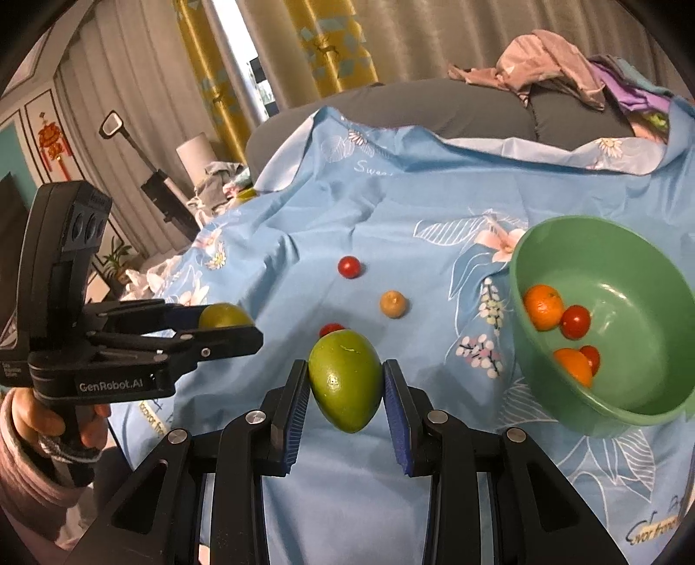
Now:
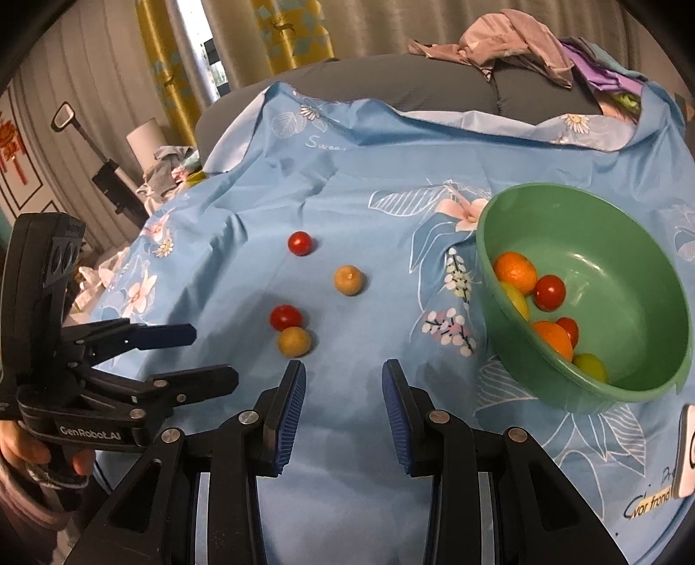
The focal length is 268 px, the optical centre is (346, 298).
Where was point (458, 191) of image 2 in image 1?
[497, 222]
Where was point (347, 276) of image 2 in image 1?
[392, 301]
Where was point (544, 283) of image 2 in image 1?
[571, 313]
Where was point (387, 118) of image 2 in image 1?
[431, 145]
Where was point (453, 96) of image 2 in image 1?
[493, 123]
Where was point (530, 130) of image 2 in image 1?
[566, 156]
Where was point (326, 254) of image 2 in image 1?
[373, 278]
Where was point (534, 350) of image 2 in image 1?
[551, 375]
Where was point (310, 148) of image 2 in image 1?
[358, 173]
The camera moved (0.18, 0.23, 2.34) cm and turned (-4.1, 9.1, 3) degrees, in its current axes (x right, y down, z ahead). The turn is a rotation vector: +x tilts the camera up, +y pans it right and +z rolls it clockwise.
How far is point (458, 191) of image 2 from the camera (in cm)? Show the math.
Match in image 1: (497, 222)
Lens distortion: too large to triangulate
Estimated depth: about 28.3 cm
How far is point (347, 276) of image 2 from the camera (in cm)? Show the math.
Match in image 1: (392, 301)
Lens distortion: small
With the camera's turn undone = (392, 301) rotated by (4.1, -9.1, -3) degrees = (349, 281)
Parallax in y = 281 - 276 = 5 px, too small to triangulate
Estimated depth: about 23.2 cm
